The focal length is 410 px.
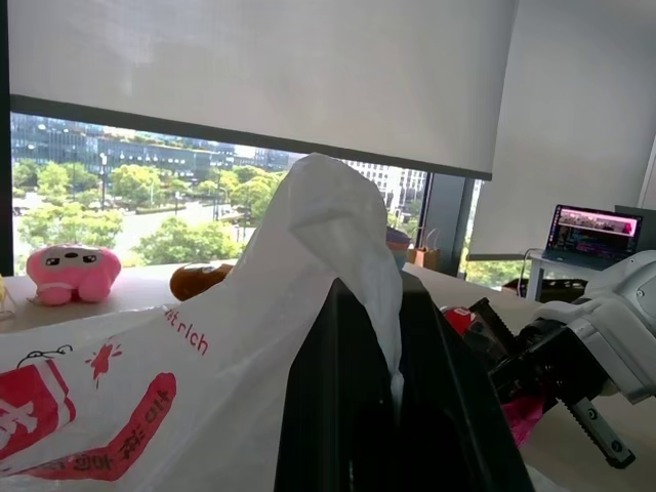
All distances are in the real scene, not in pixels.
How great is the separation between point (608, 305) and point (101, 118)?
0.84 metres

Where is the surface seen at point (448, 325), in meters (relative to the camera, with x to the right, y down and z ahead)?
(0.020, 0.013, 0.068)

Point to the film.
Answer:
(308,267)

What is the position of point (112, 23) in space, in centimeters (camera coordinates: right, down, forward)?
(-40.0, -41.0, 73.6)

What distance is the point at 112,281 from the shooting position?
1.711 ft

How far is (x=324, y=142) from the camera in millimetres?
1006

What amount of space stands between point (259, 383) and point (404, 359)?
46mm

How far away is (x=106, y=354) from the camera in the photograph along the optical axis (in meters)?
0.16

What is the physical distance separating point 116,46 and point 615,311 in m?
0.87

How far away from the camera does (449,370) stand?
0.203ft

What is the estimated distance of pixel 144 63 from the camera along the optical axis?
2.561 ft

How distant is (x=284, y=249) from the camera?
11.1 centimetres

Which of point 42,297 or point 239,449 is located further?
point 42,297

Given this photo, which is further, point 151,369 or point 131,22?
point 131,22

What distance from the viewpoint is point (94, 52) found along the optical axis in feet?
2.41

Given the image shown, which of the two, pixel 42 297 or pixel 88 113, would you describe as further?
pixel 88 113

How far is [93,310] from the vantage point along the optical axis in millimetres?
485
